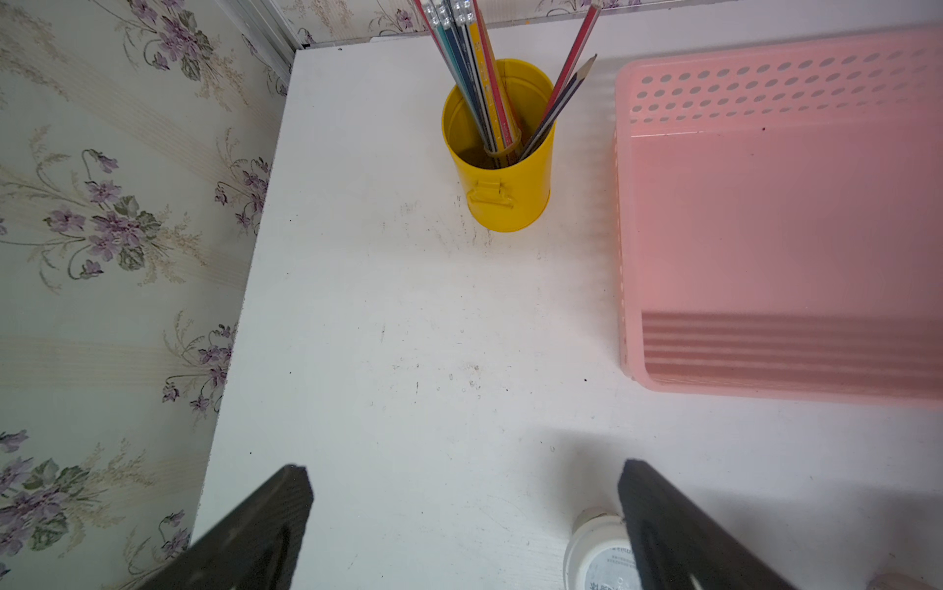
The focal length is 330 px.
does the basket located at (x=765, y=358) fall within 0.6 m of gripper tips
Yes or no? Yes
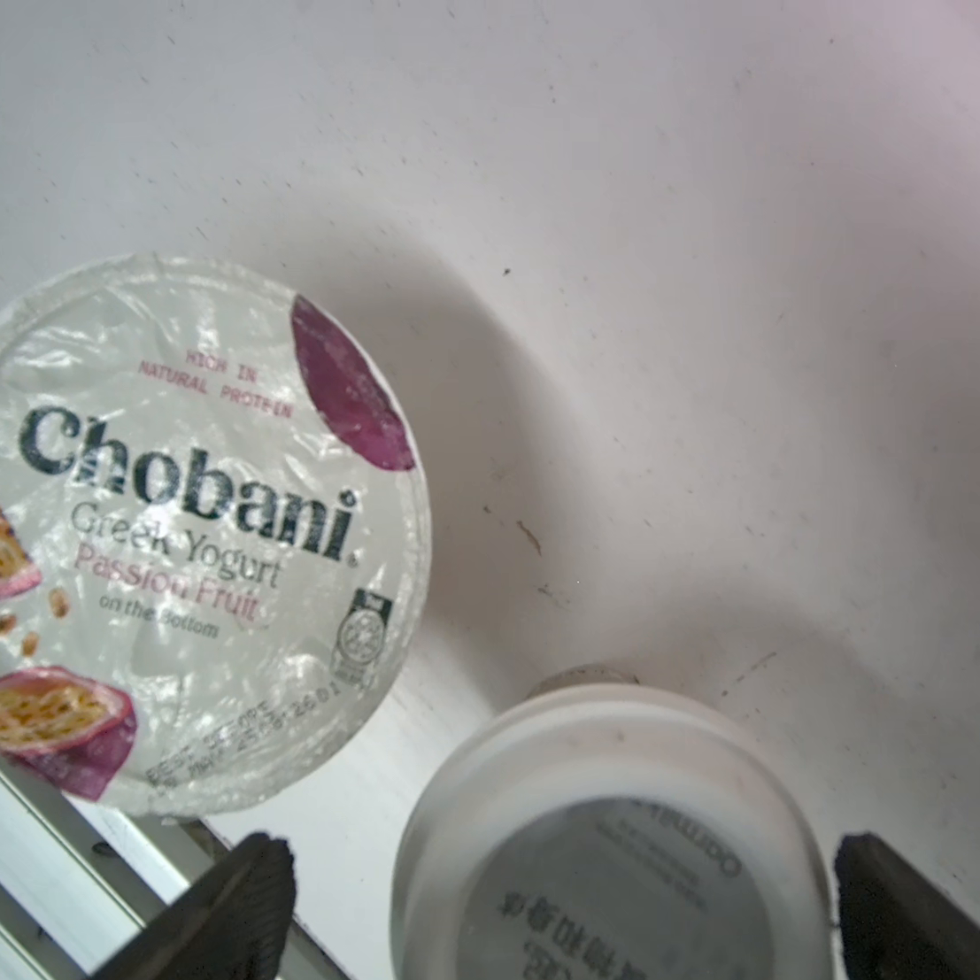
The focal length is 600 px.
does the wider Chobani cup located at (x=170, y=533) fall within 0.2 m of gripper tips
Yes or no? Yes
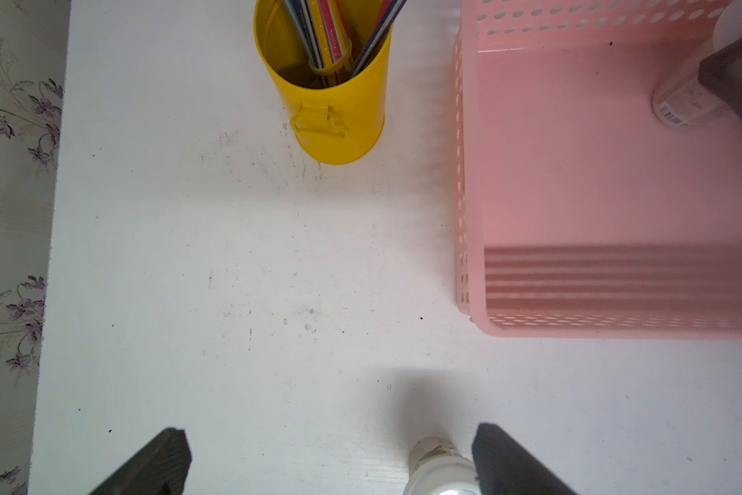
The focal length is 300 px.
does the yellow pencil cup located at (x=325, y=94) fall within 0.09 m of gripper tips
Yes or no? No
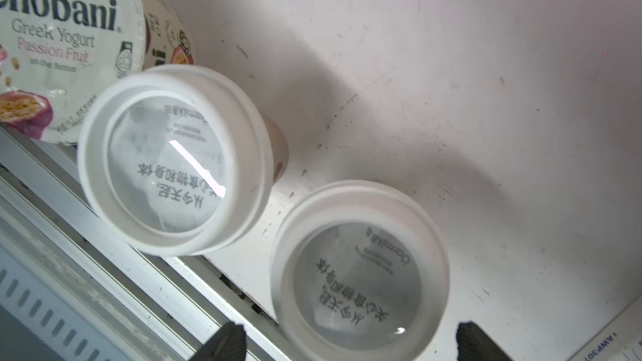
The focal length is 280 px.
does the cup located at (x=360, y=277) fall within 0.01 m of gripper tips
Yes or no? No
